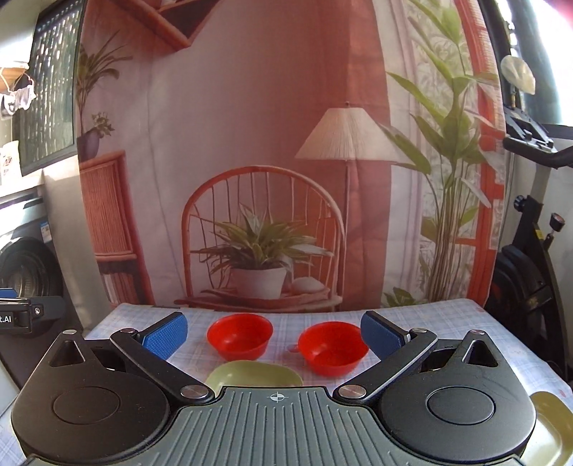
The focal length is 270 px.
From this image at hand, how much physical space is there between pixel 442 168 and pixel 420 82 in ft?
0.732

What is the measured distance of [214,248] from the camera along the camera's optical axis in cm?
67.1

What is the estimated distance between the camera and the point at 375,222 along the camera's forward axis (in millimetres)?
625

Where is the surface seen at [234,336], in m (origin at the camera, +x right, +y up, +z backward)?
(-0.079, -0.167, -0.496)

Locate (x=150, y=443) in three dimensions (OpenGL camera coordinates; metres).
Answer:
(-0.025, -0.038, -0.038)

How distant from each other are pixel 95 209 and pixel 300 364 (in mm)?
688

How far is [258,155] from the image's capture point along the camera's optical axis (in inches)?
22.96

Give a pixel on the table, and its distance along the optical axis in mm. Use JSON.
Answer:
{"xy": [448, 315], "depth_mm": 504}

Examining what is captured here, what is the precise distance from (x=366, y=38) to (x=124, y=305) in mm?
931

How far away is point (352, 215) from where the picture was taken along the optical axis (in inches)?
24.47

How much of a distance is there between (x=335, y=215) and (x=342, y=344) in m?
0.307

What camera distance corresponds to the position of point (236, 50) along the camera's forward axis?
0.495 m

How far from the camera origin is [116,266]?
70.8cm

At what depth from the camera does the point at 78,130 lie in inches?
22.65

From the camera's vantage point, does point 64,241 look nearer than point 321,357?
No

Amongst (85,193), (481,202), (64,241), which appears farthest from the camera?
(64,241)

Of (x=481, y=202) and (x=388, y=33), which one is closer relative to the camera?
(x=388, y=33)

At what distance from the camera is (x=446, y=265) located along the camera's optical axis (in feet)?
2.100
